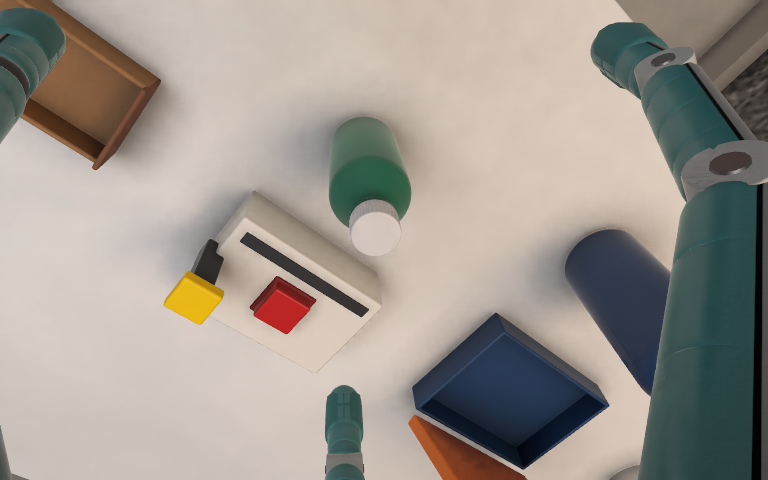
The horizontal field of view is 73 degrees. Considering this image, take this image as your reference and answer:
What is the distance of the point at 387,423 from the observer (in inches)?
21.70

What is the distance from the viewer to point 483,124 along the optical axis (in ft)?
1.309

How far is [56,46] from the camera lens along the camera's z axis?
13.7 centimetres

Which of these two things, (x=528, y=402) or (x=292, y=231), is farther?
(x=528, y=402)

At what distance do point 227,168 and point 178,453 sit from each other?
33.1 cm

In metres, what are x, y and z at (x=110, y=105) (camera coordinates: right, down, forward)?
(-0.193, -0.095, 0.366)

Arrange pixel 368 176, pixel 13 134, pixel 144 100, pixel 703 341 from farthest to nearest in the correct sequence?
pixel 13 134
pixel 144 100
pixel 368 176
pixel 703 341

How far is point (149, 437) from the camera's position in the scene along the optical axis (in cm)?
53.2

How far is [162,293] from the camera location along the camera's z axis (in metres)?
0.449

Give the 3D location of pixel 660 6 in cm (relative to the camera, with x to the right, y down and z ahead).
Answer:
(56.3, -47.6, 105.7)

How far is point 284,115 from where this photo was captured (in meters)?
0.383

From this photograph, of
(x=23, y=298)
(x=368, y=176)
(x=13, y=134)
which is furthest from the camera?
(x=23, y=298)

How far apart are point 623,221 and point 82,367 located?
0.508m

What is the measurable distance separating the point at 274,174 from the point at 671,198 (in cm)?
33.5

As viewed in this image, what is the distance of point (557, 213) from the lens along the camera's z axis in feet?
1.453

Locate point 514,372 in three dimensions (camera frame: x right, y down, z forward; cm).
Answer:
(13.2, 13.4, 52.5)

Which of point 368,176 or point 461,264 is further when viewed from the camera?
point 461,264

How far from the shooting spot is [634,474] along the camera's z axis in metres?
0.611

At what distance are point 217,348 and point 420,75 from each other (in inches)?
12.01

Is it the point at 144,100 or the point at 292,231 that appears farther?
the point at 292,231

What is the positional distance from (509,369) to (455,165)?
0.229 m

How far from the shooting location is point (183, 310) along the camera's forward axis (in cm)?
33.6

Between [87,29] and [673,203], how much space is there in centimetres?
47.0
